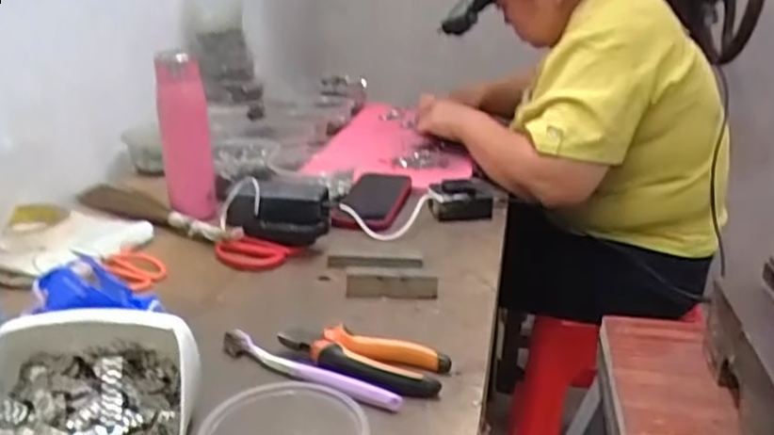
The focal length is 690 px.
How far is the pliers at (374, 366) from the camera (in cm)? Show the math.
Opposite edges: (279, 332), (440, 390)
Actual size parallel to the image plane ≈ 14.7 cm
Size in the image = √((440 - 279)² + (390 - 332)²) = 171 px
Distance = focal length · actual size / size in the image = 690 · 14.7 / 171 = 59.3 cm
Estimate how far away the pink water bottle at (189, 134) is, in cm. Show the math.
Opposite edges: (175, 49), (196, 217)
Actual size parallel to the image plane ≈ 22.2 cm
Size in the image = √((196 - 175)² + (217 - 49)²) = 169 px
Distance = focal length · actual size / size in the image = 690 · 22.2 / 169 = 90.6 cm
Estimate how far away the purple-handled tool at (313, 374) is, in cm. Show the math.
Opposite edges: (224, 337), (399, 410)
Actual size parallel to the image plane ≈ 16.0 cm
Size in the image = √((399 - 224)² + (410 - 337)²) = 190 px
Distance = focal length · actual size / size in the image = 690 · 16.0 / 190 = 58.1 cm
